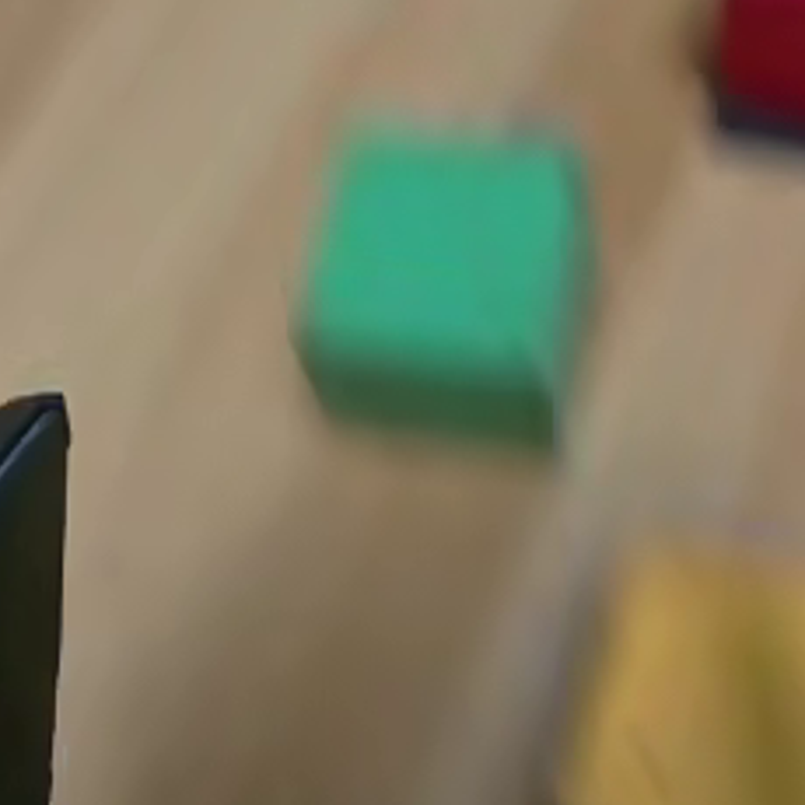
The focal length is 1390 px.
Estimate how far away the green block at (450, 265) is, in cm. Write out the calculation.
Real size ≈ 4.9 cm
Edges: (429, 433), (467, 134)
Size in pixels = √((467 - 429)² + (433 - 134)²) = 301 px
Distance from the camera = focal length × real size / size in pixels = 1390 × 4.9 / 301 = 22.6 cm
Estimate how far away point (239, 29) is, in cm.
29.0
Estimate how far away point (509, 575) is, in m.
0.226
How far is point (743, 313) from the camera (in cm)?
23.7
